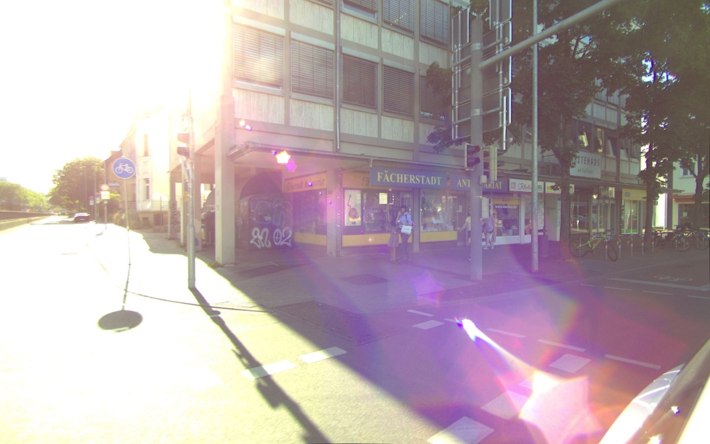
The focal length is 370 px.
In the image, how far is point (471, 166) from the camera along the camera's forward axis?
8854 millimetres

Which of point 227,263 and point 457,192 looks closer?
point 227,263

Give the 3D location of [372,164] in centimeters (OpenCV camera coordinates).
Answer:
(66, -156, 1106)

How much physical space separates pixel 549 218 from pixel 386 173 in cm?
1342

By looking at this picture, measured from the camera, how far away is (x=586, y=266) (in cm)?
1065

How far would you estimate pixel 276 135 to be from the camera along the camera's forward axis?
36.7 feet

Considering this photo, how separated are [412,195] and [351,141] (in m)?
3.23

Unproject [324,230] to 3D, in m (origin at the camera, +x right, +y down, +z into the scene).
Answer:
(-0.92, 0.43, 12.96)

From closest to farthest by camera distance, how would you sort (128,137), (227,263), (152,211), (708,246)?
1. (227,263)
2. (708,246)
3. (152,211)
4. (128,137)

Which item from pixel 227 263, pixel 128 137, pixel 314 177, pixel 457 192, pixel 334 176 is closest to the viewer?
pixel 227 263

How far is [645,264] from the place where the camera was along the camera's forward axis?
11.4m

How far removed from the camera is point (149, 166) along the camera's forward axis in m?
31.3

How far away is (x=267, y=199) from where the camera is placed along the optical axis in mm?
14333

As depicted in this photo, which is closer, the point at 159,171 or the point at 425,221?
the point at 425,221

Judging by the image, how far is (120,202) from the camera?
4647cm

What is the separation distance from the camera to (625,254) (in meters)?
13.9

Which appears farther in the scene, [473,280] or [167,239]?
[167,239]

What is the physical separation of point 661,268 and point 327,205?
10390 millimetres

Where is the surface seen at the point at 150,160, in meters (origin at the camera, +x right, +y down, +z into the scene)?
(-17.00, -4.70, 31.20)

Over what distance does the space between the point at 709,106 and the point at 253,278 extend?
64.7ft

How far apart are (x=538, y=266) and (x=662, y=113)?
12.0m

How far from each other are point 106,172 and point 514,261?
8529 cm

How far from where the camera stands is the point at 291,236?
49.0ft
